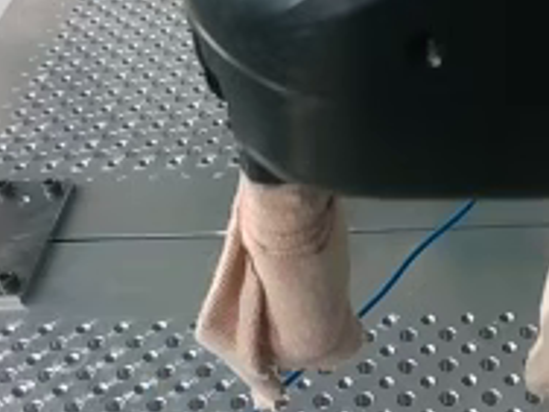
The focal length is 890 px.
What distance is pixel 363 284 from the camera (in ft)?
1.532

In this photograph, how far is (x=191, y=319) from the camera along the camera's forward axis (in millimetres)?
469

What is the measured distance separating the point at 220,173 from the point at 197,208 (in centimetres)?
3.4

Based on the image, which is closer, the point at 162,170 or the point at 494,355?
the point at 494,355

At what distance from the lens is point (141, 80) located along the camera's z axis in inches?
25.88

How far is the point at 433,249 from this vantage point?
1.569ft

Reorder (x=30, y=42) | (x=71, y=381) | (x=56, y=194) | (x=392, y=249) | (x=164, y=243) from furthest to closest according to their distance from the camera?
(x=30, y=42) > (x=56, y=194) > (x=164, y=243) > (x=392, y=249) > (x=71, y=381)

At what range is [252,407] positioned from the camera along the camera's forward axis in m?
0.419

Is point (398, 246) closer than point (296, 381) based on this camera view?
No

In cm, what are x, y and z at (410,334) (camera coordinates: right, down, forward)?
(6.8, 6.4, 43.8)

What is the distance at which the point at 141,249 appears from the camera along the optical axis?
1.704 feet

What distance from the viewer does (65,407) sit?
440 millimetres

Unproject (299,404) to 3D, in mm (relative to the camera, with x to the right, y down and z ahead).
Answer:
(11, 94, 416)

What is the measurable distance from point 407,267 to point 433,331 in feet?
0.151

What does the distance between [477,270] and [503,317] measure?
3.5cm

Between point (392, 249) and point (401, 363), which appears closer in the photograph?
point (401, 363)

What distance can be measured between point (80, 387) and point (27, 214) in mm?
141

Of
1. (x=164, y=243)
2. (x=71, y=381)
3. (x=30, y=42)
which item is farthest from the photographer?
(x=30, y=42)

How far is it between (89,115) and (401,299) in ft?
0.926

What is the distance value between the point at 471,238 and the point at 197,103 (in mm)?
232

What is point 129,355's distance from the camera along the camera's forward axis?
1.505 ft

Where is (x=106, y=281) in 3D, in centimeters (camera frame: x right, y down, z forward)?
(-9.1, 4.2, 50.3)

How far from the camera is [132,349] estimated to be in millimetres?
461
